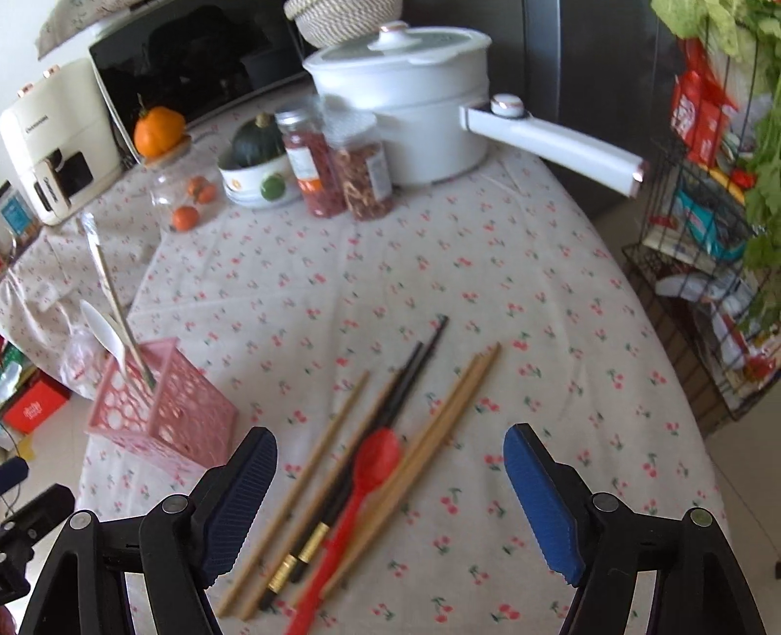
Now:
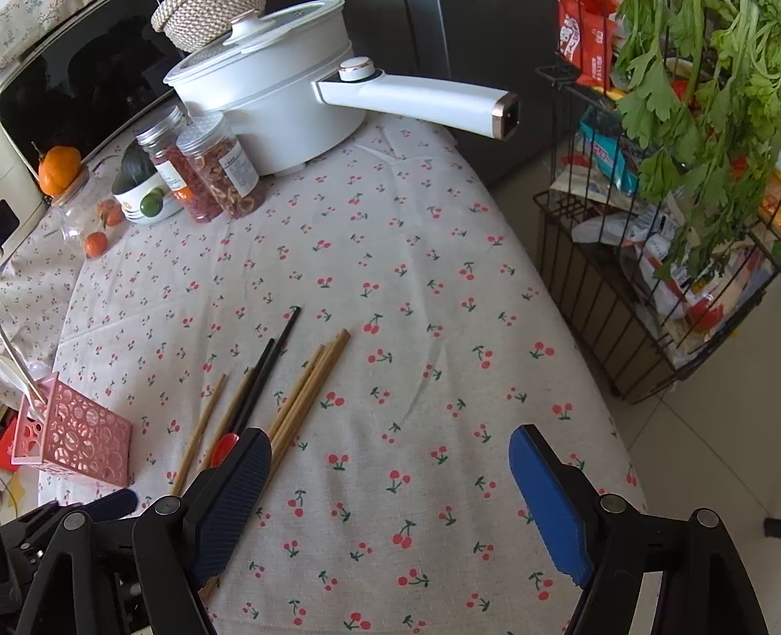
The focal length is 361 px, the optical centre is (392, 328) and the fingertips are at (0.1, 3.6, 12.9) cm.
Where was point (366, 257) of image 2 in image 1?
[507, 280]
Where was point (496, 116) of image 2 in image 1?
[636, 179]
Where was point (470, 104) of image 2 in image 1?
[613, 163]
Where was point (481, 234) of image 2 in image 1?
[605, 276]
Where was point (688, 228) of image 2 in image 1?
[768, 292]
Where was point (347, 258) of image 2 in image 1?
[489, 278]
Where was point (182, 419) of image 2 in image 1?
[310, 410]
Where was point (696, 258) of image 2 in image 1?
[770, 317]
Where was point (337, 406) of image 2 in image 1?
[492, 411]
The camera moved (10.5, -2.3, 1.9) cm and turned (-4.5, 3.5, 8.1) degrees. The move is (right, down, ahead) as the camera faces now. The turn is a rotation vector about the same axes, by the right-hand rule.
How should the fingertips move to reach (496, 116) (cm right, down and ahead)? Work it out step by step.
Match in image 1: (636, 179)
Lens distortion: too large to triangulate
Depth ≈ 23.2 cm
Right of the camera ≈ 7.9 cm
Down from the camera ≈ -16.1 cm
From the fingertips = (right, down, depth) - fingertips = (7.9, -16.1, 23.2) - (0.1, 3.6, 12.9) = (7.8, -19.7, 10.3) cm
Is that point where the fingertips would close? no
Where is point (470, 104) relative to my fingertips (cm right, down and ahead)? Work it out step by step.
Match in image 1: (613, 163)
Lens distortion: too large to triangulate
Depth ≈ 24.0 cm
Right of the camera ≈ 6.2 cm
Down from the camera ≈ -17.7 cm
From the fingertips = (right, down, depth) - fingertips = (6.2, -17.7, 24.0) - (0.1, 3.6, 12.9) = (6.1, -21.3, 11.1) cm
Is that point where the fingertips would close? no
